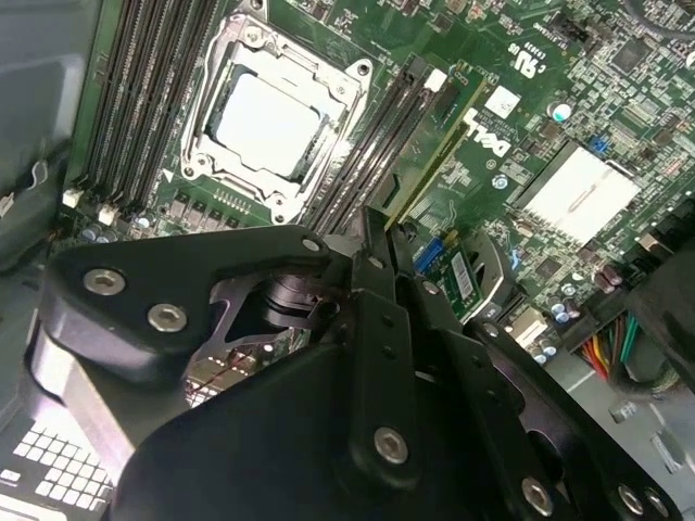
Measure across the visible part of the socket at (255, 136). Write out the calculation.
True size: about 8.6 cm
Endpoints: (229, 189), (303, 42)
Apparent size = sqrt((303 - 229)^2 + (189 - 42)^2) = 165 px
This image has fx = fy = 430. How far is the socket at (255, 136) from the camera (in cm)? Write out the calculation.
Depth = focal length * true size / apparent size = 430 * 8.6 / 165 = 22.4 cm
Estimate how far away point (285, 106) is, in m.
0.21
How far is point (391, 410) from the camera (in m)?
0.07
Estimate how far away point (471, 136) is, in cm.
22.0
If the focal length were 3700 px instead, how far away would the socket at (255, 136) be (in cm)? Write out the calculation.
Depth = focal length * true size / apparent size = 3700 * 8.6 / 165 = 192.8 cm
